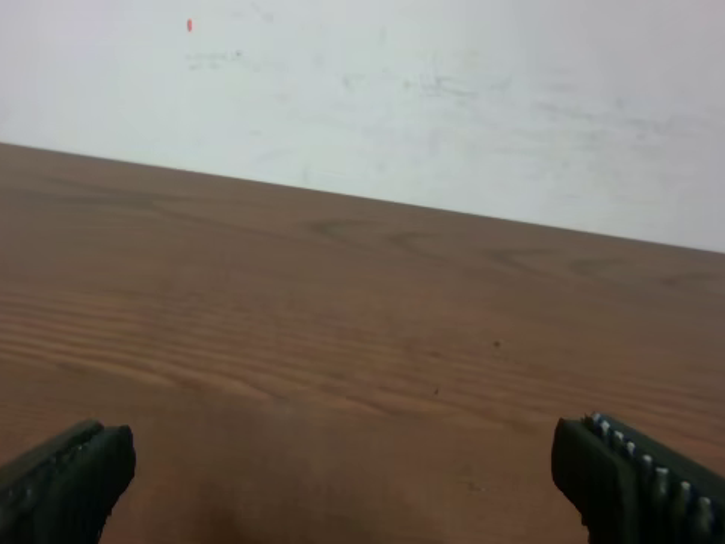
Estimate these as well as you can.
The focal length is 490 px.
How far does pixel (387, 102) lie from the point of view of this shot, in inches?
about 22.0 in
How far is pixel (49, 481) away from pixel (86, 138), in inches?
about 24.7 in
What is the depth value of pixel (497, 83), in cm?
about 54.9 cm
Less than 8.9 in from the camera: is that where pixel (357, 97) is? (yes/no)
no
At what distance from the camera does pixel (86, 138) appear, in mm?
about 590 mm
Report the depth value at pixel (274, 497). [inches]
about 10.2 in
